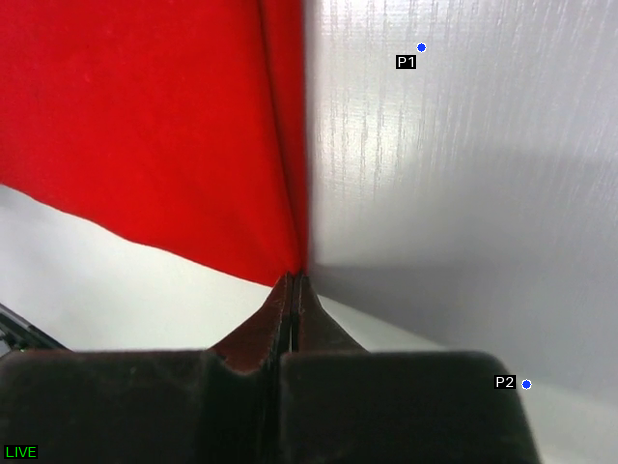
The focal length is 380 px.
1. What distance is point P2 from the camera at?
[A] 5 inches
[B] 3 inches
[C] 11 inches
[A] 5 inches
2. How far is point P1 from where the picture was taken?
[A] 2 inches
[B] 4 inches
[B] 4 inches
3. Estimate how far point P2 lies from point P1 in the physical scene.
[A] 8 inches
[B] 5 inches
[B] 5 inches
